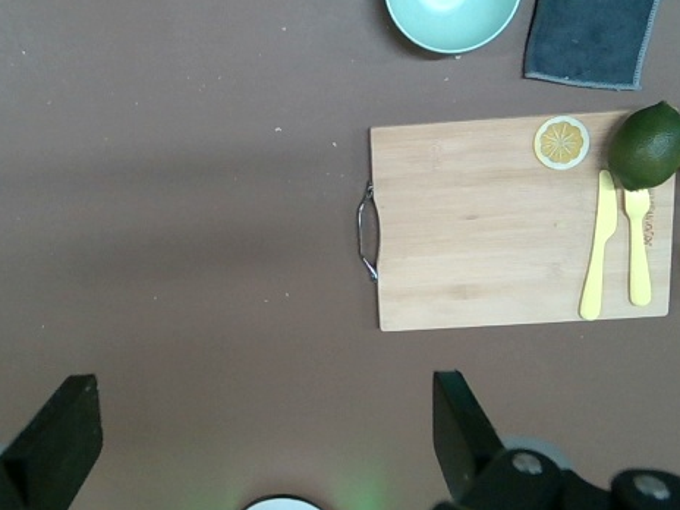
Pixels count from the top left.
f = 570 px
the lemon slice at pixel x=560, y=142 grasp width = 5.9 centimetres.
